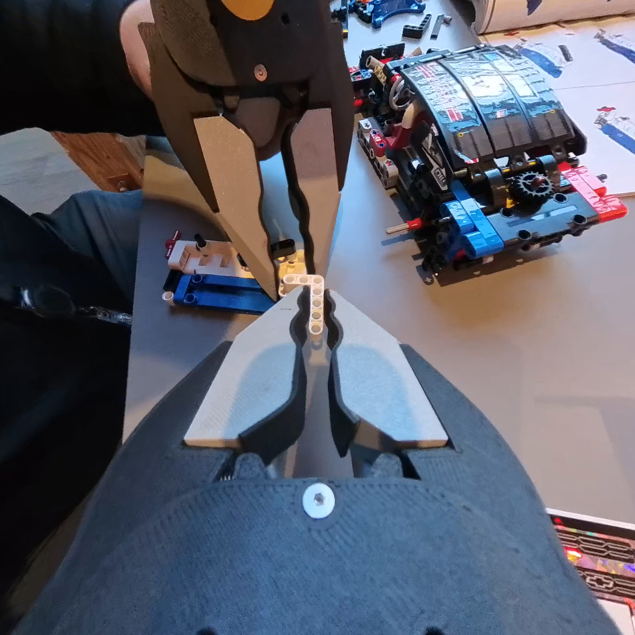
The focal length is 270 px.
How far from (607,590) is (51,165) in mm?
2109

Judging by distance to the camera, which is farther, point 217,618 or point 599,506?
point 599,506

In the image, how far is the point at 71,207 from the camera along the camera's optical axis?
358 millimetres

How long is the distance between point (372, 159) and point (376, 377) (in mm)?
221

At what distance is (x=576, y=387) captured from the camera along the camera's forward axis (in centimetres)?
15.4

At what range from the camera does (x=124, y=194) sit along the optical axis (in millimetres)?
389

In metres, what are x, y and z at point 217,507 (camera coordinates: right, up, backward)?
(-0.018, -0.035, -0.049)

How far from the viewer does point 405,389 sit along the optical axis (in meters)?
0.078

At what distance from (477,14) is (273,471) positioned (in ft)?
1.599

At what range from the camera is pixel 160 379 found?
6.72 inches

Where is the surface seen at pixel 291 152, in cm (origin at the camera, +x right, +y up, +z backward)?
(-1.3, 8.6, -13.9)

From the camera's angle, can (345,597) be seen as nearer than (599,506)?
Yes

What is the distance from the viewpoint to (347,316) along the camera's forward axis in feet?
0.362

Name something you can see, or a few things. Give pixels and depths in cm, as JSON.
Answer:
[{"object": "half-built car", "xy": [481, 144], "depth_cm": 14.9}, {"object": "counter", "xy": [481, 360], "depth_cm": 16.4}, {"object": "white L-shaped beam", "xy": [314, 309], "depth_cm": 14.1}]

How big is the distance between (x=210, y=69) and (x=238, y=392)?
0.446ft

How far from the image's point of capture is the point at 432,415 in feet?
0.231

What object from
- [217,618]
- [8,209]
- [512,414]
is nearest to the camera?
[217,618]

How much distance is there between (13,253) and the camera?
0.636 ft
